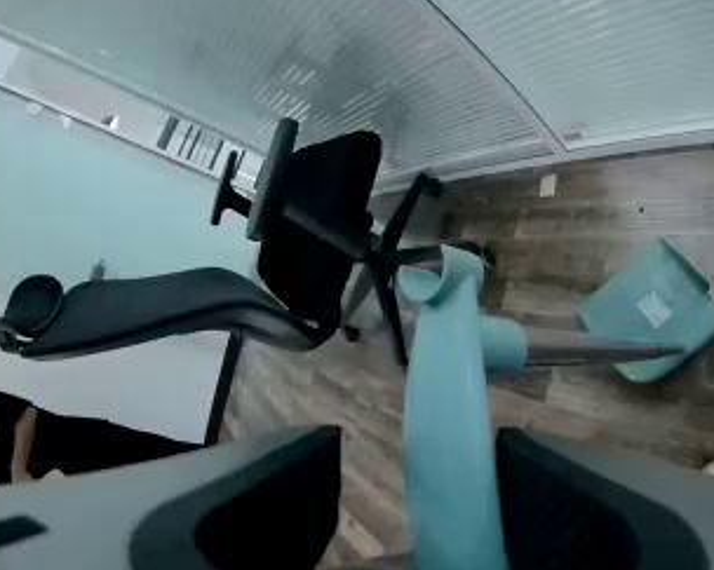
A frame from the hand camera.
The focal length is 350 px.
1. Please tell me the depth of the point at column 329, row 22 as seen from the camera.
0.641 meters or so.
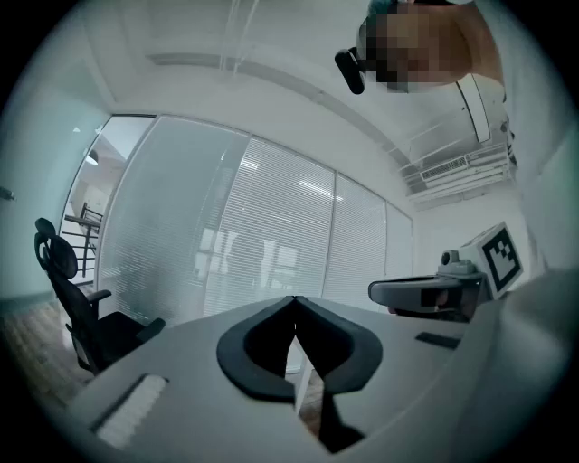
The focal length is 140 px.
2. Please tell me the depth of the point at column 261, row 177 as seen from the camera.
1.260 meters or so.
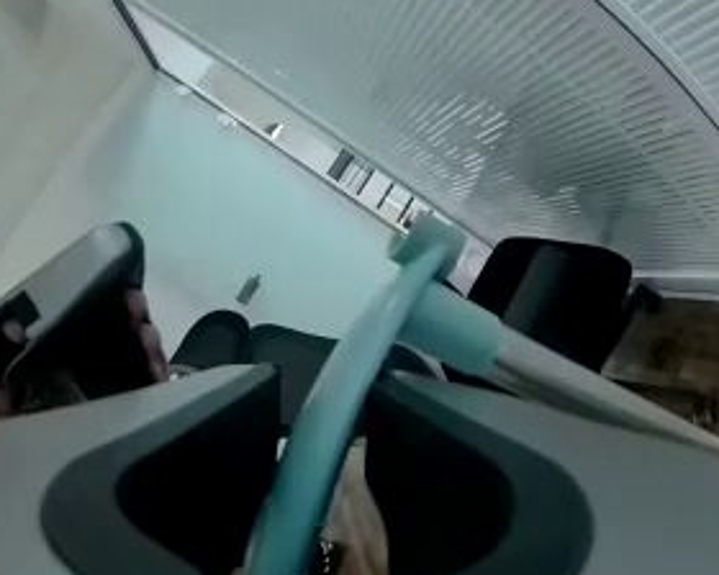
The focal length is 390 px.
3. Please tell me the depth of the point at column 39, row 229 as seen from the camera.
1.879 meters or so.
